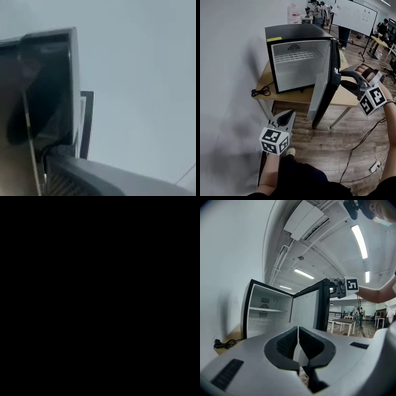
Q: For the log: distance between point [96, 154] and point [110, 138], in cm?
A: Measured in 3D, the distance from point [96, 154] to point [110, 138] is 23.3 centimetres.
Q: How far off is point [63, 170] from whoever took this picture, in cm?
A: The z-distance from the camera to point [63, 170] is 8.4 centimetres.
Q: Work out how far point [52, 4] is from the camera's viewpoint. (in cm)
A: The estimated depth of point [52, 4] from the camera is 53.2 centimetres.
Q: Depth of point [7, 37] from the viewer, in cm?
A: Looking through the camera, point [7, 37] is about 59.3 centimetres away.
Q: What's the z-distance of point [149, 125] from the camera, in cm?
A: The camera sees point [149, 125] at a depth of 100.0 centimetres.
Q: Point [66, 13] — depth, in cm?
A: Looking through the camera, point [66, 13] is about 56.6 centimetres away.
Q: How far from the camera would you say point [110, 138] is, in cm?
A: Measured from the camera, point [110, 138] is 109.2 centimetres away.
